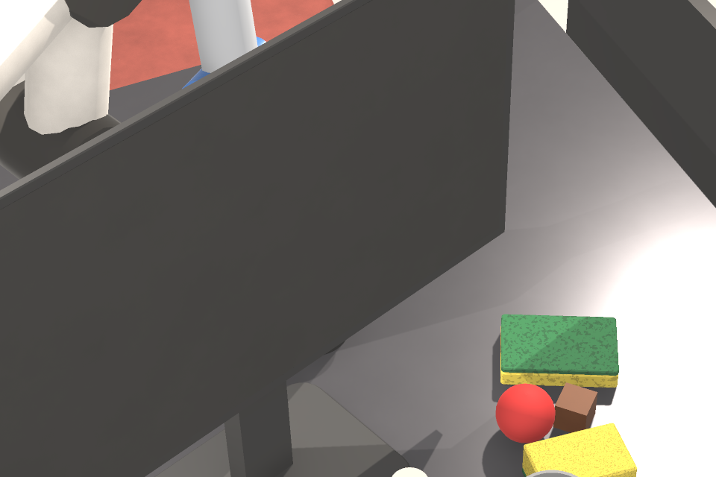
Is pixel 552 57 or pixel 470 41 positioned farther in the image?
pixel 552 57

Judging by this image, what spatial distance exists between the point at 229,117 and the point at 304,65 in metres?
0.076

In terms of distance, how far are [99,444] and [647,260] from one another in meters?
0.691

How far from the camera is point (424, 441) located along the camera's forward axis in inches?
65.84

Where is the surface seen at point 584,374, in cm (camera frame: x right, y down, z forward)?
(22.1, 13.3, 170.2)

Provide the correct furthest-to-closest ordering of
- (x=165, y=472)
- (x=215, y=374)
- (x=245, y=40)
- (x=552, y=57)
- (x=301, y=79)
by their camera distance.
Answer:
(x=552, y=57)
(x=245, y=40)
(x=165, y=472)
(x=215, y=374)
(x=301, y=79)

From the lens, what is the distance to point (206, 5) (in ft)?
5.876

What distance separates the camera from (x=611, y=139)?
1.982m

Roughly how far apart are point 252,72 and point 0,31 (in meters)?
0.306

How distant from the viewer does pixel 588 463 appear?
62.92 inches

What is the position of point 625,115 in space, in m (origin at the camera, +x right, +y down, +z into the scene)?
(0.309, -0.143, 2.012)

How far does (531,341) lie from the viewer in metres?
1.728

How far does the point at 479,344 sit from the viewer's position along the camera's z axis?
176.1cm

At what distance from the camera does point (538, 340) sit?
1729 mm

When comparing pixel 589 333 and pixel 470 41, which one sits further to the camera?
pixel 589 333

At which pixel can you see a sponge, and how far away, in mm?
(559,350), 1719 mm

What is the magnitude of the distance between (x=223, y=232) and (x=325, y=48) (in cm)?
16.6

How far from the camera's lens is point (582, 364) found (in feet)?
5.595
